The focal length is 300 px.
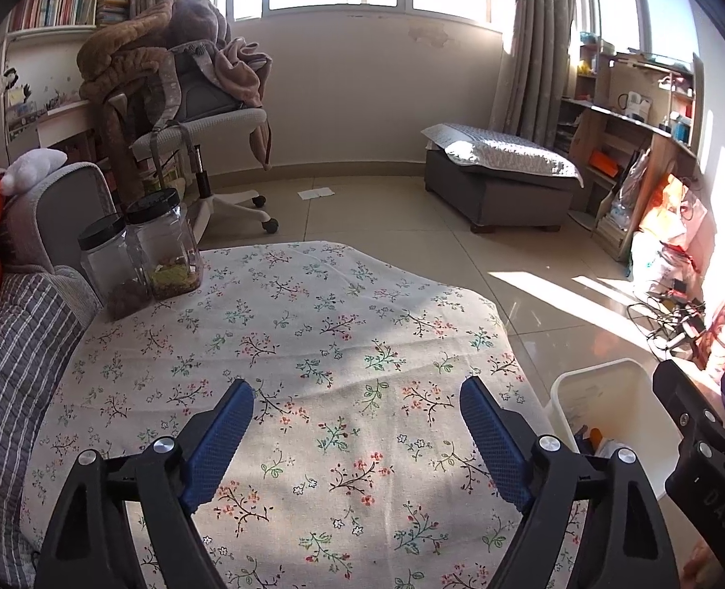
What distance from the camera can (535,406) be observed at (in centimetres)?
27.3

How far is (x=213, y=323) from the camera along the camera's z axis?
383 mm

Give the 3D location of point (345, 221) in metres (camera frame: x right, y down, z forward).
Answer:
(-0.068, -0.303, 1.227)

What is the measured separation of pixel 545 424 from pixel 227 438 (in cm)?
31.0

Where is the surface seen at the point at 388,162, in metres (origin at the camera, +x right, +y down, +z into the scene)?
(0.158, -0.791, 1.694)

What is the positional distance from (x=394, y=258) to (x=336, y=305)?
61.8cm

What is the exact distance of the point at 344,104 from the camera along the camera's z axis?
147.3 cm

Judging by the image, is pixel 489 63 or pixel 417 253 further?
pixel 489 63

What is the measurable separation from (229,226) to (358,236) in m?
0.551

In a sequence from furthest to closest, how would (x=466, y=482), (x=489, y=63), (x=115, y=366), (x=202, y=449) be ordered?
(x=489, y=63)
(x=115, y=366)
(x=466, y=482)
(x=202, y=449)

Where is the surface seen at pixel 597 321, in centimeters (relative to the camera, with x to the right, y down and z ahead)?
(76.0, 7.9, 76.1)

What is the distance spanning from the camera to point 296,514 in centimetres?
20.3

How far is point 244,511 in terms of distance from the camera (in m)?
0.200

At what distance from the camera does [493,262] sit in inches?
39.46

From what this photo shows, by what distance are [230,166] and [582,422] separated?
1.997 meters

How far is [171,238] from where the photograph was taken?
0.391 metres

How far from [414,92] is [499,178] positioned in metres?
0.858

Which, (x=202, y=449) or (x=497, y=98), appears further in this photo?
(x=497, y=98)

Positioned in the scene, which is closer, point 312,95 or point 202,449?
point 202,449

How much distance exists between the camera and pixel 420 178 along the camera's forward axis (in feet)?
5.575

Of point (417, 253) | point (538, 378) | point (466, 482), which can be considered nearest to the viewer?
point (466, 482)

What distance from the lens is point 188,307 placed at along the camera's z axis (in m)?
0.403

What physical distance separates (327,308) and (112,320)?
0.375 meters
